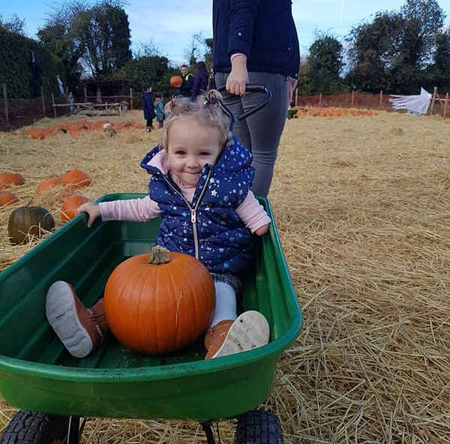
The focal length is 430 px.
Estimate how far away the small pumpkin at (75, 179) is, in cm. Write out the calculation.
Opposite edges: (60, 176), (91, 183)
Actual span ≈ 37.6 cm
Span in pixels = √((91 − 60)² + (183 − 176)²) = 32 px
Distance = focal length × actual span / span in pixels = 430 × 37.6 / 32 = 505.2 cm
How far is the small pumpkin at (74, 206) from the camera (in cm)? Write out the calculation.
Opposite edges: (82, 195), (62, 221)
Actual span ≈ 28.2 cm
Span in pixels = √((82 − 62)² + (221 − 195)²) = 33 px
Distance = focal length × actual span / span in pixels = 430 × 28.2 / 33 = 367.5 cm
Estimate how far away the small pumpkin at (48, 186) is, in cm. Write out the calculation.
Opposite edges: (36, 191), (60, 181)
Actual span ≈ 28.7 cm
Span in pixels = √((60 − 36)² + (191 − 181)²) = 26 px
Distance = focal length × actual span / span in pixels = 430 × 28.7 / 26 = 474.7 cm
